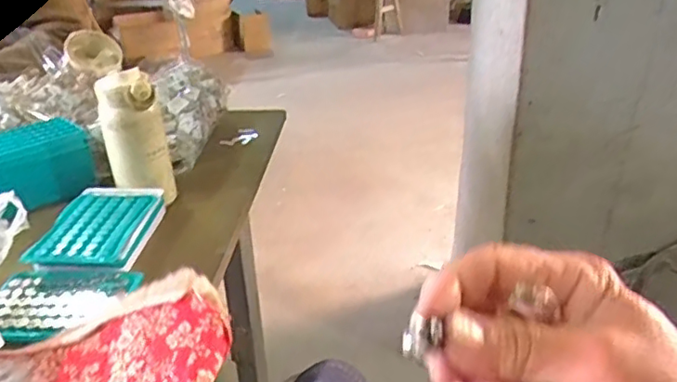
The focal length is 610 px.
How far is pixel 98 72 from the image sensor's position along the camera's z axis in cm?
69.1

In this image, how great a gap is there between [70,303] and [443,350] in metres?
0.431

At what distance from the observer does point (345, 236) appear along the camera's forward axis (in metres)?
1.808

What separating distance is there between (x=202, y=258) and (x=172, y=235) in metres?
0.070

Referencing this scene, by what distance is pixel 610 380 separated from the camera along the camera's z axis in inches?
8.60

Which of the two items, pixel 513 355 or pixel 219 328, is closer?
pixel 513 355

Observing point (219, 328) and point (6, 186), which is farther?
point (6, 186)

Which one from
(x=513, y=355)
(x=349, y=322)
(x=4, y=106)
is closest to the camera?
(x=513, y=355)

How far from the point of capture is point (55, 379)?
458 mm

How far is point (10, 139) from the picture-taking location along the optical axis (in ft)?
2.442

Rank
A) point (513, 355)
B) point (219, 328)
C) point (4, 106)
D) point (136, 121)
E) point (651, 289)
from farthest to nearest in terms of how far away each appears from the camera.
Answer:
point (651, 289) > point (4, 106) > point (136, 121) > point (219, 328) > point (513, 355)

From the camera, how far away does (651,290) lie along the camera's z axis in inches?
41.94

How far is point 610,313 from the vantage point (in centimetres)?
23.4

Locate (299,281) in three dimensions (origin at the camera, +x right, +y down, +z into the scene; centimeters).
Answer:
(-12.4, 28.5, 192.2)

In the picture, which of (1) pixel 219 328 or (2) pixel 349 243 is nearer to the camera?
(1) pixel 219 328

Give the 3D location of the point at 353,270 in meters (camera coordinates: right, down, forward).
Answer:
(0.045, 0.240, 1.844)

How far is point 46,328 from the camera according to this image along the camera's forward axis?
0.524 m

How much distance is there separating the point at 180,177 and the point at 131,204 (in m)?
0.117

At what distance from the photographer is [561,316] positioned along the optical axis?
0.794 feet

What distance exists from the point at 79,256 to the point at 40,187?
8.19 inches

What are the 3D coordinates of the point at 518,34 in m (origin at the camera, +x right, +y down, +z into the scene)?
(0.312, -0.270, 1.048)

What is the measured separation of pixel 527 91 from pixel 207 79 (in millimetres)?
564

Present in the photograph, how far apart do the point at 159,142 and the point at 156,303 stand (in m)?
0.304
